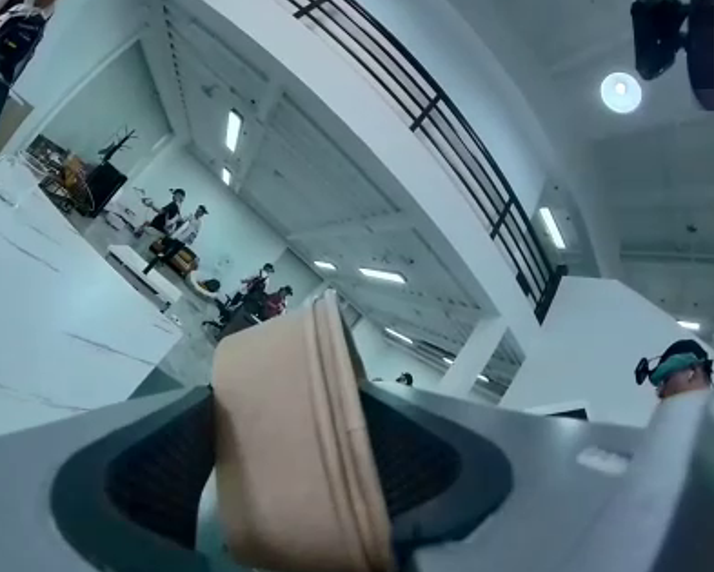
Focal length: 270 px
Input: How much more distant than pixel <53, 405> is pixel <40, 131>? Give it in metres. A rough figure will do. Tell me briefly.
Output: Pixel <40, 131> sits 1.4 m further back.
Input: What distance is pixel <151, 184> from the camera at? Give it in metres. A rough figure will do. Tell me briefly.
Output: The camera is 4.1 m from pixel <151, 184>.
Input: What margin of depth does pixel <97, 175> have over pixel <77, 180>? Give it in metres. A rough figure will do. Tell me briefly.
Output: Pixel <97, 175> sits 0.7 m further back.
